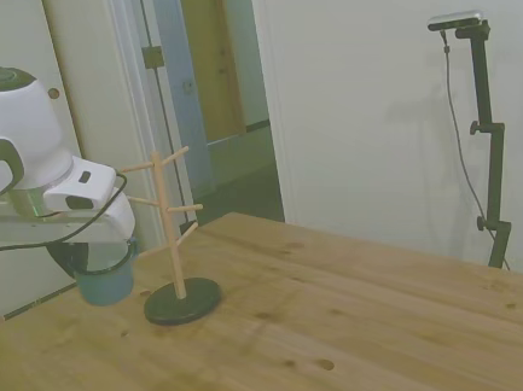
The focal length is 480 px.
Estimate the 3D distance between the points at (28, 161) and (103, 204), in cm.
10.8
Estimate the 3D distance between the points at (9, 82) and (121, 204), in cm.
21.2
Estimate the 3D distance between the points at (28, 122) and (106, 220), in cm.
17.1
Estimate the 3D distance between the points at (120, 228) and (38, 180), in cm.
12.5
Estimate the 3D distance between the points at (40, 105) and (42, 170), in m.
0.083
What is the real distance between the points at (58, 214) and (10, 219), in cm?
6.5
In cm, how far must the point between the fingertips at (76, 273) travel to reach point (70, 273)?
1.8
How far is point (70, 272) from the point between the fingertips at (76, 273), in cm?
2.0
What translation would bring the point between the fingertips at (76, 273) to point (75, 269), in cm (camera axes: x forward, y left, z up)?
-2.2, -0.9, 1.1
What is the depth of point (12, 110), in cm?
51.0
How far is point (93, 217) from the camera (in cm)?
64.2
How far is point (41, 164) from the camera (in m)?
0.565
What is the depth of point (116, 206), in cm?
63.7
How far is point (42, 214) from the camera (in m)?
0.614
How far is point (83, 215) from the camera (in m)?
0.638
